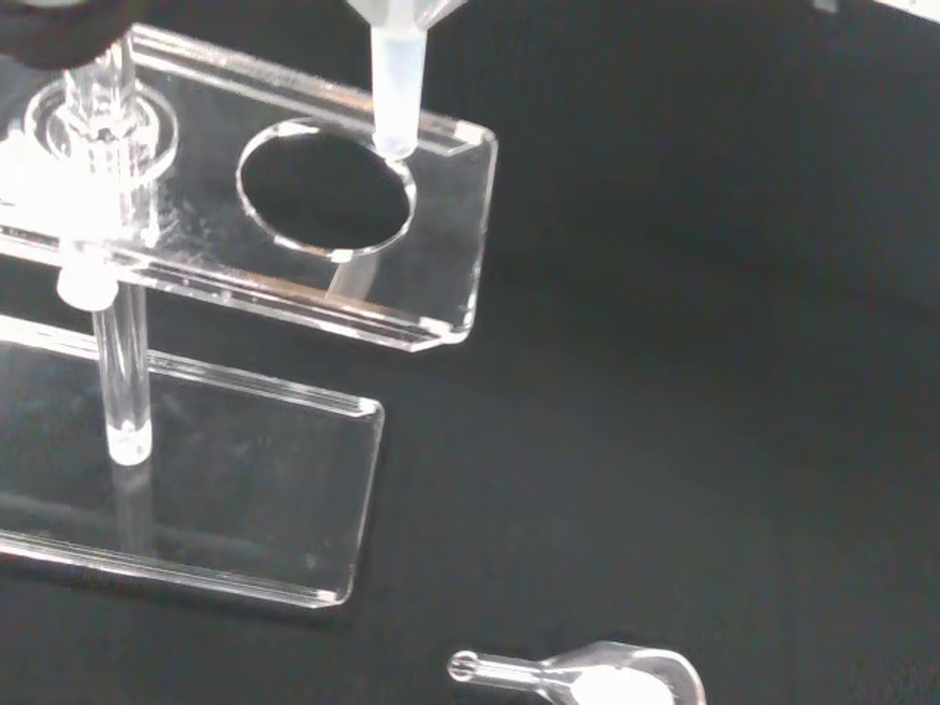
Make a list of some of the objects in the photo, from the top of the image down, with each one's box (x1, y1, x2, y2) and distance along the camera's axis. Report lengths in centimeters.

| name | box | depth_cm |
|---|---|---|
| translucent plastic funnel | [348, 0, 466, 160] | 23.3 |
| clear acrylic rack | [0, 25, 496, 607] | 22.3 |

